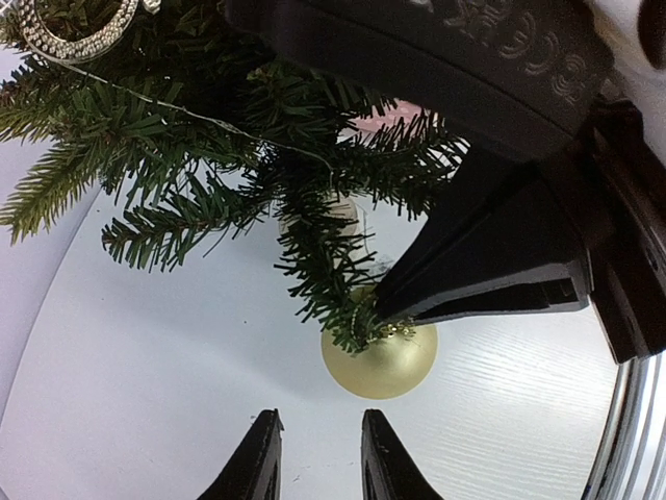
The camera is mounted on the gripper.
- depth at the spot at pixel (198, 216) (centimetres): 12.7
- the spot at pixel (600, 192) camera range (centimetres): 6.8
- estimated depth of the spot at pixel (226, 340) (centimetres): 34.2
- 3D distance between the spot at pixel (436, 440) and the spot at pixel (198, 216) (centimetres): 27.5
- the spot at pixel (505, 306) → the spot at pixel (28, 351) length (centimetres): 58.0
